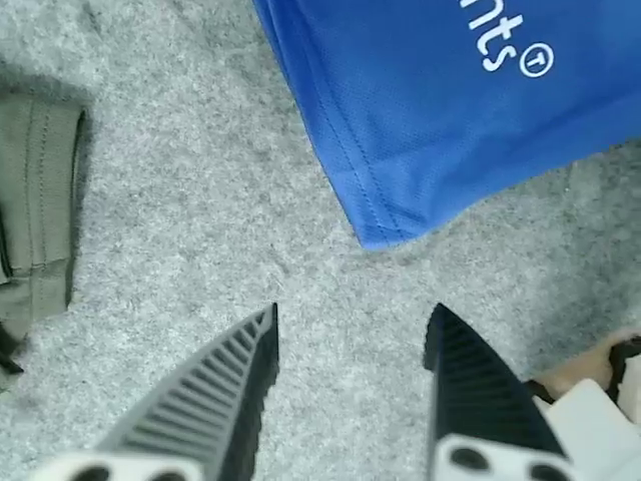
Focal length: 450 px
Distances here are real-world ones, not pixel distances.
Let me check the distance from the spot at 201,460 to the spot at 281,418. No need to be exact. Tell me briefly. -> It's about 7 inches.
hey which is further back, the spot at 201,460 or the spot at 418,326
Tell me briefly. -> My answer is the spot at 418,326.
Which of the two, the spot at 189,411 or the spot at 127,293, is further from the camera? Tell me briefly. -> It would be the spot at 127,293.
Seen from the camera, which is farther off, the spot at 281,418 or the spot at 309,266? Tell me briefly. -> The spot at 281,418 is farther.
Straight-line distance, the spot at 69,197 to the spot at 418,326? No need to be exact. Tell me briefly. -> Straight line: 7 inches.
Kindly provide the distance between the spot at 309,266 and the spot at 189,411. No need to be exact. Tell me briefly. -> Just about 5 inches.
What's the camera's distance to the spot at 69,197? No need to be exact. Tell me briefly. -> Estimated at 8 inches.
